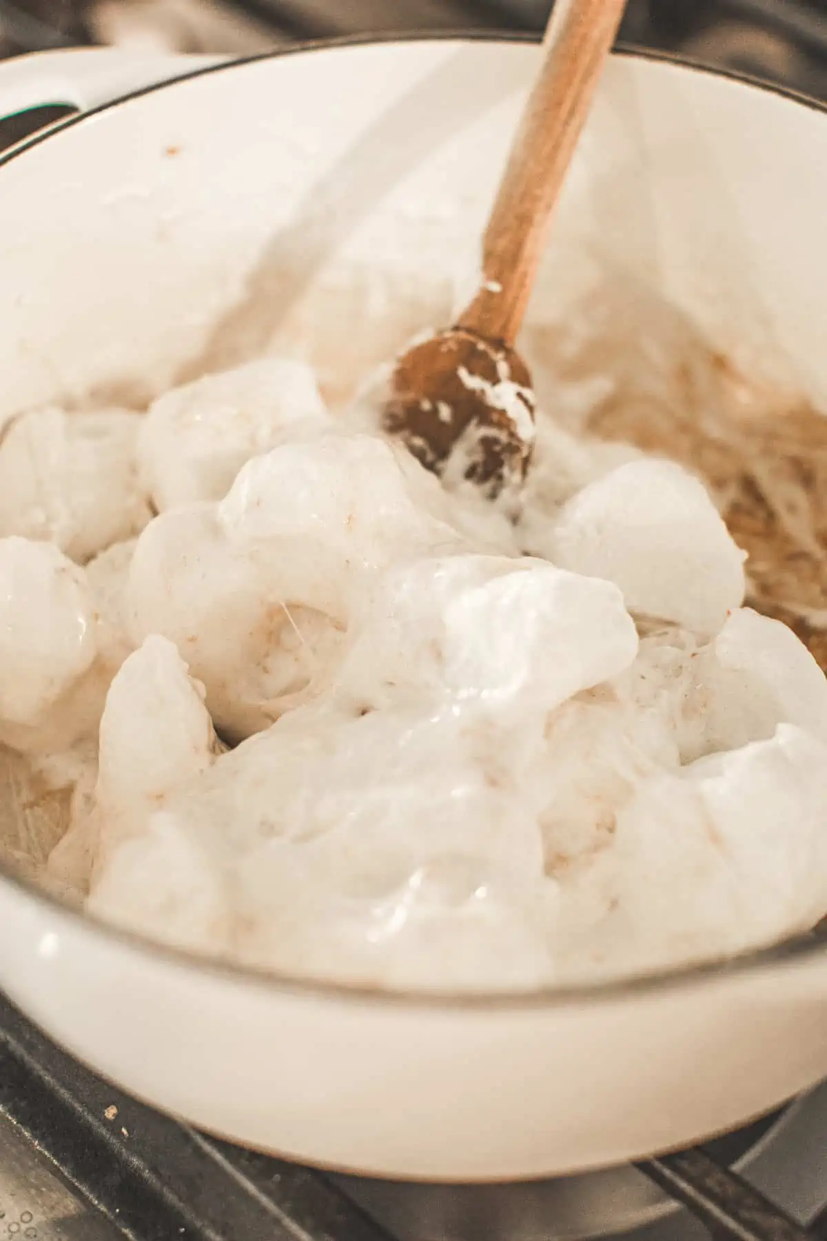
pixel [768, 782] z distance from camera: 320mm
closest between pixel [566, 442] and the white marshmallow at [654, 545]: the white marshmallow at [654, 545]
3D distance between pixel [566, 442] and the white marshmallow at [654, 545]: 82mm
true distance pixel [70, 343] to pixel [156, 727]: 142mm
